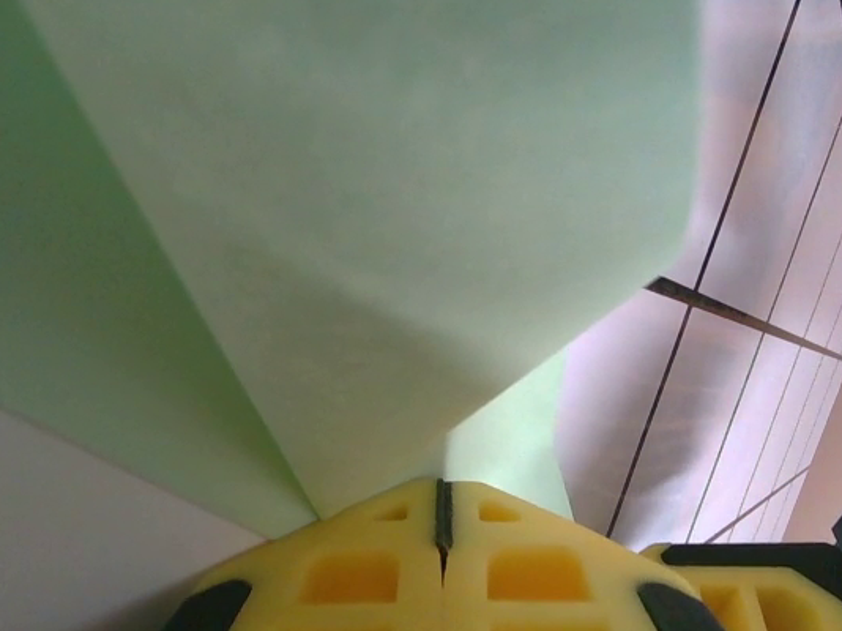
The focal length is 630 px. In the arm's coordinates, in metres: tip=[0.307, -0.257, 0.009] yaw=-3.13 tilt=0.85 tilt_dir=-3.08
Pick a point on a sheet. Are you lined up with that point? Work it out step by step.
Sheet: pixel (406, 186)
Spot straight below the gripper: (434, 506)
Error right in the picture ≈ -0.006 m
Error up in the picture ≈ 0.051 m
Picture right, in the arm's axes = (cos(yaw), sin(yaw)) = (cos(-3.13), sin(-3.13)) = (-1.000, -0.012)
Picture up, in the arm's axes = (-sin(yaw), cos(yaw)) = (0.012, -1.000)
Move = error right · picture right + error up · picture up = -0.006 · (-1.000, -0.012) + 0.051 · (0.012, -1.000) = (0.007, -0.051) m
Goal = tip + move = (0.307, -0.257) + (0.007, -0.051) = (0.314, -0.308) m
Length of the move = √(0.007² + (-0.051)²) = 0.051 m
Lined up (within 0.02 m)? 0.051 ≥ 0.02, so no
